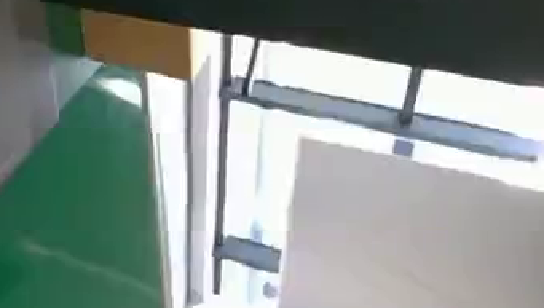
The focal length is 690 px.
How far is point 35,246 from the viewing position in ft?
1.97

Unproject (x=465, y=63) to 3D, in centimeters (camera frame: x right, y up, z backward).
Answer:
(9.9, 4.9, -38.2)

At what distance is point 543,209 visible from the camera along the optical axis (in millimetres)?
2508

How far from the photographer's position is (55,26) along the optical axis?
54.4 centimetres

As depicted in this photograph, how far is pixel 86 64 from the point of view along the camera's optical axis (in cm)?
63.3

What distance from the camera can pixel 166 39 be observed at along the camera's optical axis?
1.918 feet

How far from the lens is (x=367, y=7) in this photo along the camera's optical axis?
1.243 feet

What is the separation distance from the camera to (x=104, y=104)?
0.70 meters

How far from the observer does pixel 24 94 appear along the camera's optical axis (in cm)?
51.6

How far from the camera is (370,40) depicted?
1.275 feet
